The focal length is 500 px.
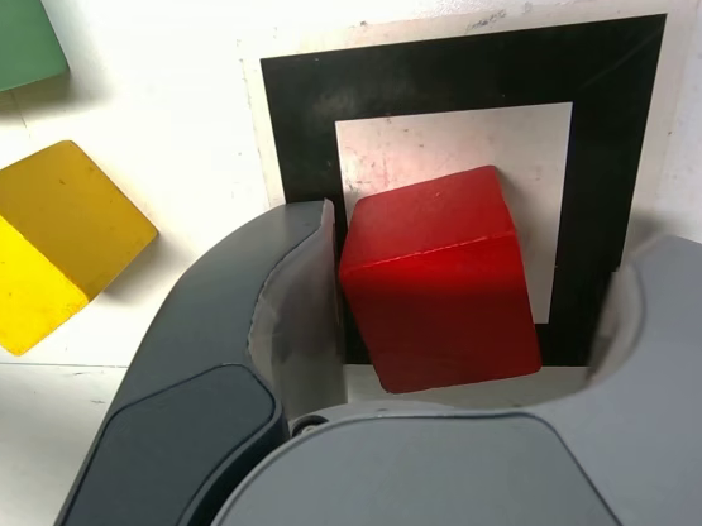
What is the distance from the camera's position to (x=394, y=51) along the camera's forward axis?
0.125 meters

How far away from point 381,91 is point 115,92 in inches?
3.03

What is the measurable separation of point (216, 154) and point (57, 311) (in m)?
0.062

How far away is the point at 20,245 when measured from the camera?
0.121 metres

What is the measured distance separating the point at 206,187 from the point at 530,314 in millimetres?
100

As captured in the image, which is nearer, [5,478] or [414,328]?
[414,328]

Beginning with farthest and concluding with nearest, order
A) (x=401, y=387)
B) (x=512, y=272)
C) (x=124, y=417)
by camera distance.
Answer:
(x=401, y=387)
(x=512, y=272)
(x=124, y=417)

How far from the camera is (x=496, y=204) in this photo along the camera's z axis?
117mm

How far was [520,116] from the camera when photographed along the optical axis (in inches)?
5.10

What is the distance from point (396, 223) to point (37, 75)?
10.2cm

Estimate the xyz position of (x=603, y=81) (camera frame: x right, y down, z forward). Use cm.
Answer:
(6.2, -4.5, 12.3)

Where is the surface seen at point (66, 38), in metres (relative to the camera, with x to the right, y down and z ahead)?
(-0.080, -0.063, 0.132)

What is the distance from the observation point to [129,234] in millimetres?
150

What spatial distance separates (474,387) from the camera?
179mm

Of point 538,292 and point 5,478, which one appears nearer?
point 538,292

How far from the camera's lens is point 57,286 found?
126 mm

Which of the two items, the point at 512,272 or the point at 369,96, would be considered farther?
the point at 369,96

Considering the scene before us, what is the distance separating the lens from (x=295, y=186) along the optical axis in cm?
14.8

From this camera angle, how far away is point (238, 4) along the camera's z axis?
0.123m

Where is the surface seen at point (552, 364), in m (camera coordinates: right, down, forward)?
(0.068, 0.034, 0.170)

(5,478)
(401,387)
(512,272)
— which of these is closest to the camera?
(512,272)

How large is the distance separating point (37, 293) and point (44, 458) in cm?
15.8

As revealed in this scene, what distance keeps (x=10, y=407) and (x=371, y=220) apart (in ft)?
0.667
